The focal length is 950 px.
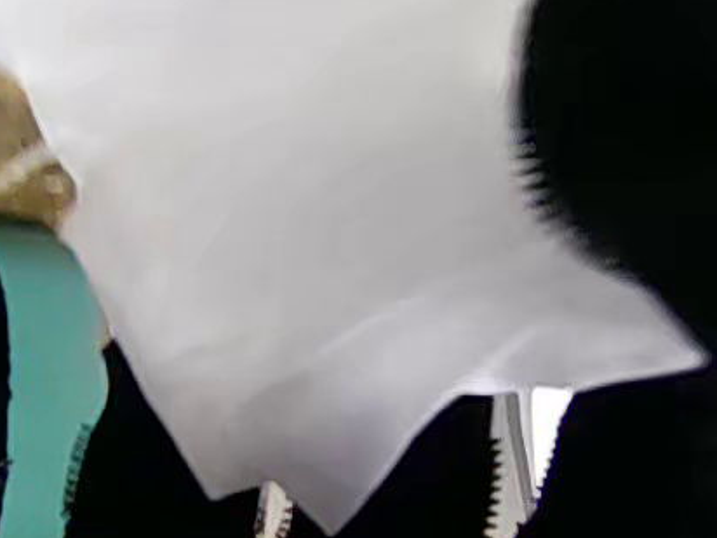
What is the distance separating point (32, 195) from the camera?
0.224m

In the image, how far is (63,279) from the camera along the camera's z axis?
0.248 m

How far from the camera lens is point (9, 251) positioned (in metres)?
0.236

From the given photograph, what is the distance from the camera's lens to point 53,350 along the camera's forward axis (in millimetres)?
239

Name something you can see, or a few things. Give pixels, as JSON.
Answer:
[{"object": "white glove sheet", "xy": [307, 61]}]
